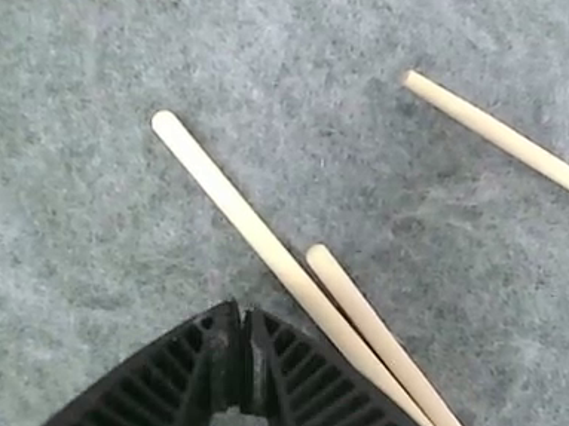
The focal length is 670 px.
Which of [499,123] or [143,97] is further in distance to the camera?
[499,123]

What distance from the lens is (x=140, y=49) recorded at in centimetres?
15.5

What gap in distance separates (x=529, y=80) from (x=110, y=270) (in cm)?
12.6

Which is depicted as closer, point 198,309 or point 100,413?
point 100,413

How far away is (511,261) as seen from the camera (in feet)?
0.583

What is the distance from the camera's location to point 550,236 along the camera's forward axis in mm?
183

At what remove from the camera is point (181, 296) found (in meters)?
0.148

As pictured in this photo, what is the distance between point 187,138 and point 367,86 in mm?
51

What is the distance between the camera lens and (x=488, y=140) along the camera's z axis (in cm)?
18.1

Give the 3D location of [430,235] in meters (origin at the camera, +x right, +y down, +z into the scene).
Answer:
(0.037, 0.006, 0.171)

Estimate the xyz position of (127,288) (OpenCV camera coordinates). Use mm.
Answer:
(-34, 16, 144)

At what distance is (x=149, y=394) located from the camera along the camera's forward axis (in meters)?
0.104

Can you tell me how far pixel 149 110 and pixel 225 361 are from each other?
0.063m

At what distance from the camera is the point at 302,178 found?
0.534 feet

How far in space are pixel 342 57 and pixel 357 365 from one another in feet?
0.255

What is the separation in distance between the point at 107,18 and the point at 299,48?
0.153 feet

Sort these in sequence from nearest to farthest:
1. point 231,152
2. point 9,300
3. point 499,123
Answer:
point 9,300 < point 231,152 < point 499,123

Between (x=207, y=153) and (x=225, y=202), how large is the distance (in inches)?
0.50

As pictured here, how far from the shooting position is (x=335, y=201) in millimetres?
165

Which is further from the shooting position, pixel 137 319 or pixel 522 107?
pixel 522 107

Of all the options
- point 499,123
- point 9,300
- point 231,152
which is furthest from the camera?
point 499,123

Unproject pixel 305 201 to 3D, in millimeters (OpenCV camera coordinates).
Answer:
(5, -3, 162)

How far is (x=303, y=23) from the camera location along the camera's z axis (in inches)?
6.71
